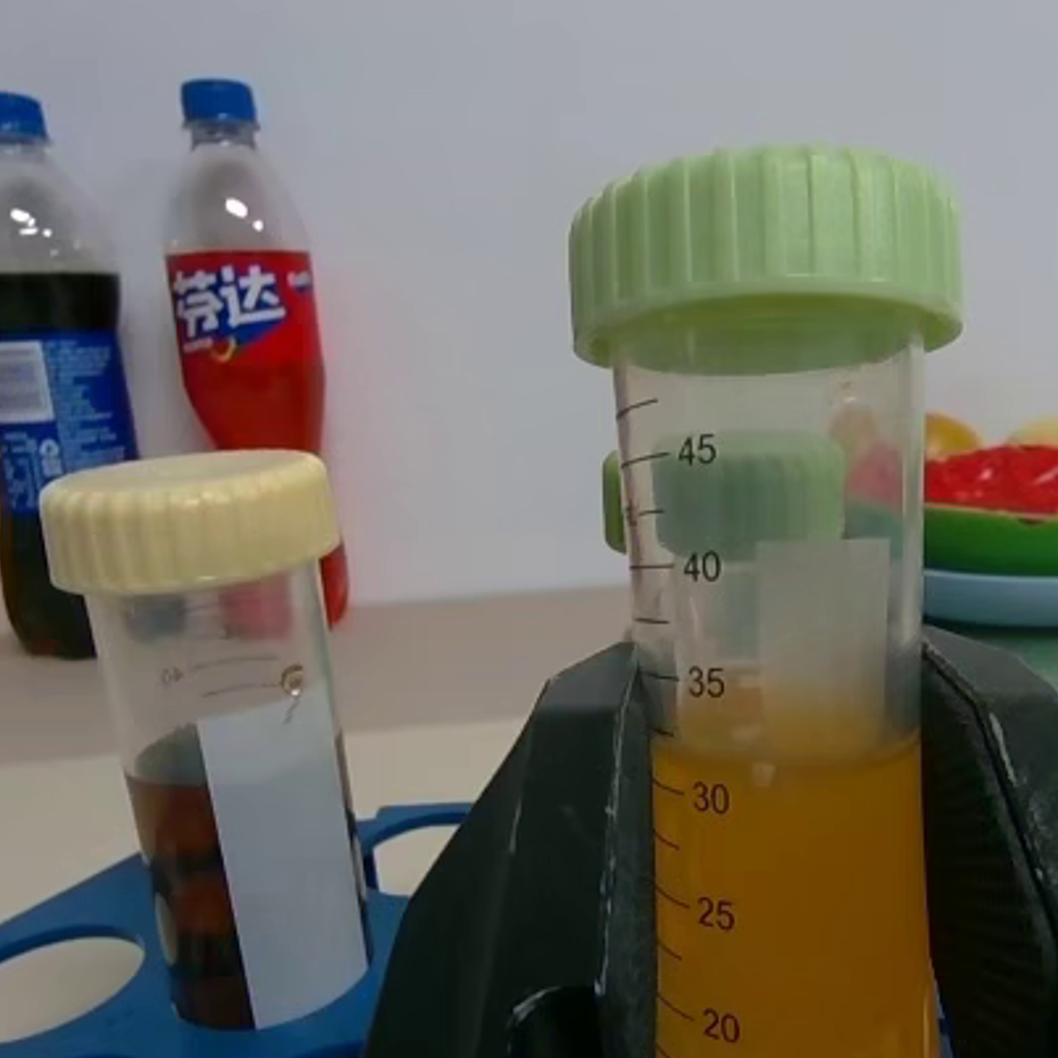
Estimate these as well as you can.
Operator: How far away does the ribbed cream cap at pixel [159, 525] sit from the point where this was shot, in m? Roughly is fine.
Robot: Its depth is about 0.12 meters.
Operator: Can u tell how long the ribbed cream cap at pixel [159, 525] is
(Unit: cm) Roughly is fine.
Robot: It measures roughly 3 centimeters.
